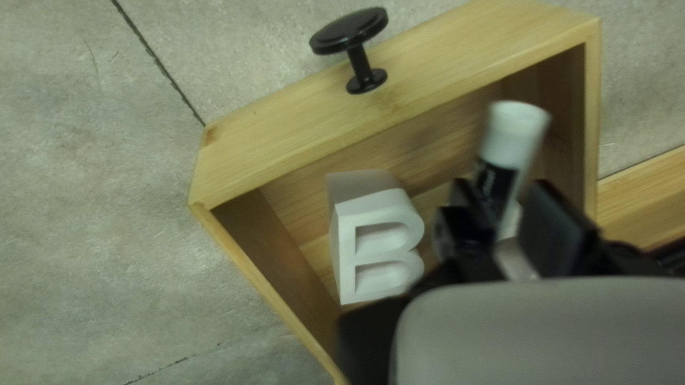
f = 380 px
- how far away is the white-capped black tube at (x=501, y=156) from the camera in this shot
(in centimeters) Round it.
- 13 cm
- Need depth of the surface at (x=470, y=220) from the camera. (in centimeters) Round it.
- 13 cm
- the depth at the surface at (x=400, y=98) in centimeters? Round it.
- 13 cm
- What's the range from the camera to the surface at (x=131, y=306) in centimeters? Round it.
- 25 cm
